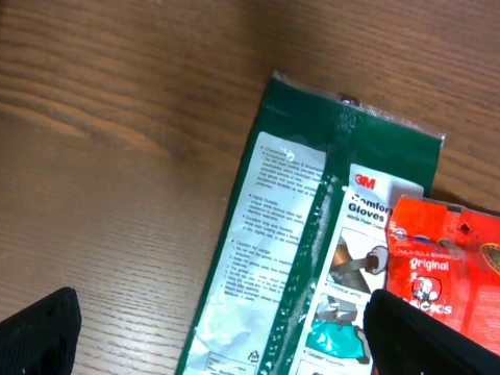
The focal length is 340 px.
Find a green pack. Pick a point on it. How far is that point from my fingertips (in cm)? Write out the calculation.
Where the fingertips would meet: pixel (214, 307), depth ≈ 9.5 cm
Green pack: pixel (336, 157), depth ≈ 24.5 cm
Ahead = object depth - fingertip depth = 24.5 - 9.5 = 15.0 cm
Right of the fingertips ≈ 8.8 cm
Down from the fingertips ≈ -5.5 cm
Distance = sqrt(ahead^2 + right^2 + down^2) = sqrt(15.0^2 + 8.8^2 + (-5.5)^2) = 18.2 cm
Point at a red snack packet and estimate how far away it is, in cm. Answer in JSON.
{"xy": [464, 251], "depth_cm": 22.7}
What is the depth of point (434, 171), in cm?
25.3
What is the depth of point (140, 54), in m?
0.248
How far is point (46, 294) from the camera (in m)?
0.239
